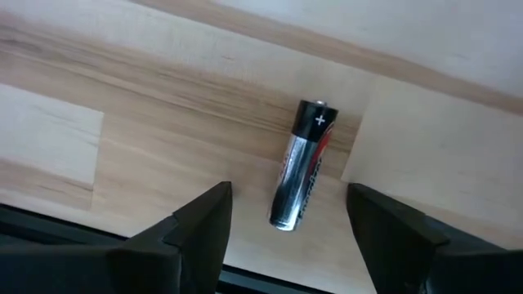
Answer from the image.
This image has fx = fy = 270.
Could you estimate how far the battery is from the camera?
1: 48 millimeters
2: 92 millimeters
2
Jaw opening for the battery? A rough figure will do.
13 millimeters
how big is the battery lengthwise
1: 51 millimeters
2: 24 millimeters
1
